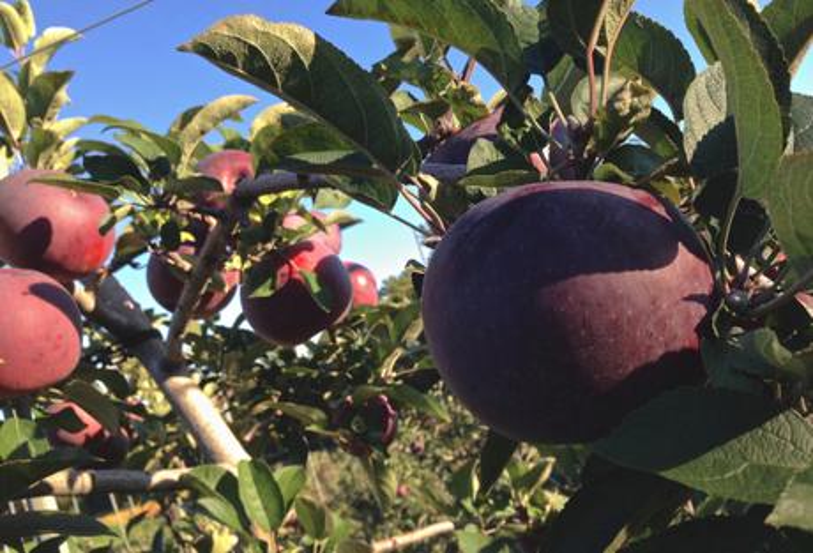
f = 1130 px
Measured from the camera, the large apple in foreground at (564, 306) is 13 inches away.
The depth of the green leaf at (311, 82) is 14 inches.
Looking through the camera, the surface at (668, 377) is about 13 inches away.
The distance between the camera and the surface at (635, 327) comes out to 13 inches.
